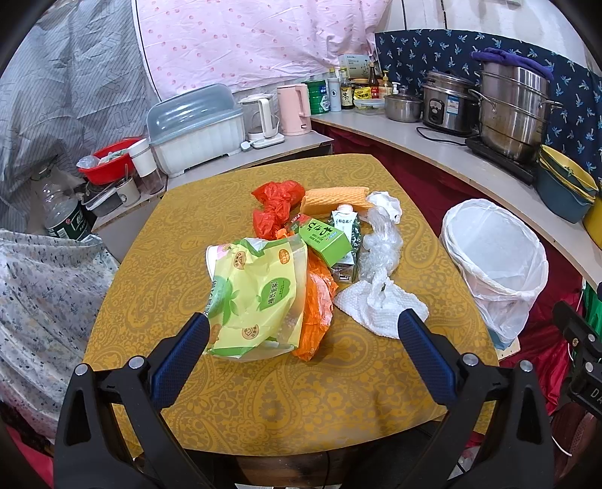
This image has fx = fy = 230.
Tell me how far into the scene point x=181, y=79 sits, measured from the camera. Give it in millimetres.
724mm
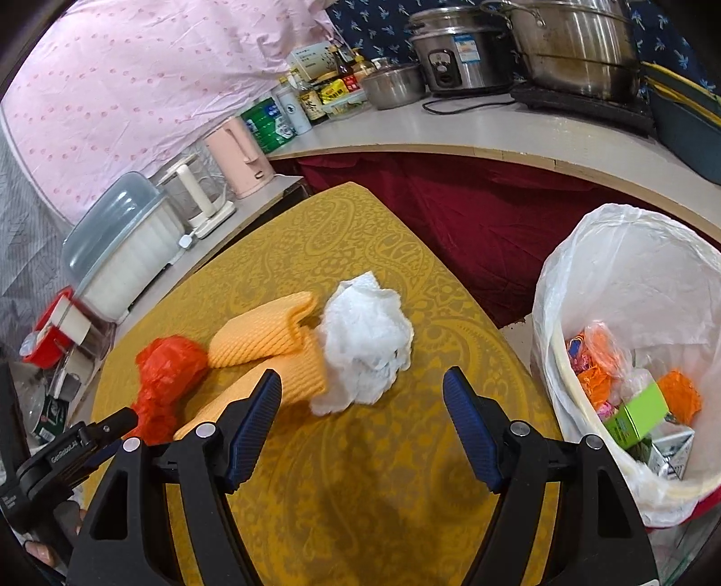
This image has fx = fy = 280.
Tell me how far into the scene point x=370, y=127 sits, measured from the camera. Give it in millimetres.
554mm
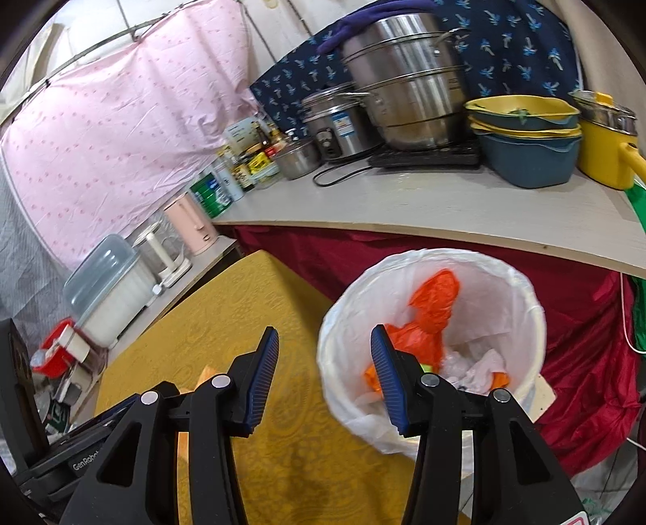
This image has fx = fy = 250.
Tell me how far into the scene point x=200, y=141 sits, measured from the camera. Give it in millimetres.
1000mm
